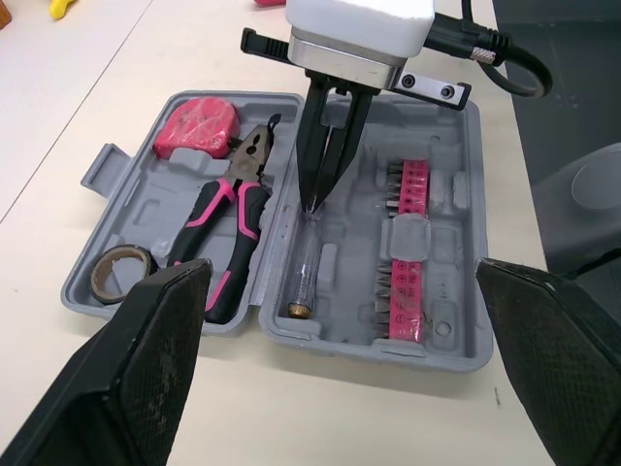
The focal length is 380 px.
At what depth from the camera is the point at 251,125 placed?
0.991 feet

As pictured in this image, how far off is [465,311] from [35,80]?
0.458 metres

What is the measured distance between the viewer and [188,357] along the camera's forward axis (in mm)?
83

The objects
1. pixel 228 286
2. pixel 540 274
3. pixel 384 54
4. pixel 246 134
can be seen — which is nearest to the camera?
pixel 540 274

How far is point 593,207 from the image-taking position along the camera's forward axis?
0.326 m

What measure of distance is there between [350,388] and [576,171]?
11.79 inches

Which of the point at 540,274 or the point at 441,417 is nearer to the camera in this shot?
the point at 540,274

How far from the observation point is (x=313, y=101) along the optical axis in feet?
0.634

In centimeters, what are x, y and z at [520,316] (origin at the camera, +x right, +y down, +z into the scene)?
(4.4, 1.7, 8.1)

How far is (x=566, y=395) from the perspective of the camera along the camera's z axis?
68mm

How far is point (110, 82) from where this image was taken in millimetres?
371

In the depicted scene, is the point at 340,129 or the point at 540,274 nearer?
the point at 540,274

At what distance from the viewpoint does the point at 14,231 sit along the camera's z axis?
0.275m

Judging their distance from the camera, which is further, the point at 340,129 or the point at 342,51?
the point at 340,129

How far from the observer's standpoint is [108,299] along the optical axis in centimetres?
22.4

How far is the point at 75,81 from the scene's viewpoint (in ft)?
1.247

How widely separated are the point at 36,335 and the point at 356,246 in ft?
0.653

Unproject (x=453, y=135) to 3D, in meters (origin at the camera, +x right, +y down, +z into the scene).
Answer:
(0.099, -0.070, 0.270)

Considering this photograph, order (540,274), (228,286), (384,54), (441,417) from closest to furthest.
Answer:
(540,274) → (384,54) → (441,417) → (228,286)

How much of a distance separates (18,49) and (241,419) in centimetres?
48.6

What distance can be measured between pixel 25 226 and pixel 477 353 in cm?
31.0

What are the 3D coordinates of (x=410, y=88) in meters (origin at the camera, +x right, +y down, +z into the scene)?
(0.044, -0.065, 0.170)

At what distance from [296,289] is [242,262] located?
0.122 feet
